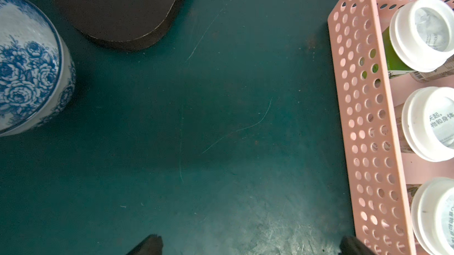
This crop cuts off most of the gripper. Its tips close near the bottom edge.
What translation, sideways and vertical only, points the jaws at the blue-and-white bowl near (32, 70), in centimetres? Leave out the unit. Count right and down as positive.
[-16.8, -7.0]
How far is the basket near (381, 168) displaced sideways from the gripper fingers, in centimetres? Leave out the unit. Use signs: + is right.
12.7
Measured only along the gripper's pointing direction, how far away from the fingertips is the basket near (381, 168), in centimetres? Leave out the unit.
9.0
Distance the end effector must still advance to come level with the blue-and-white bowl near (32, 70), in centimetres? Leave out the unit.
8.7
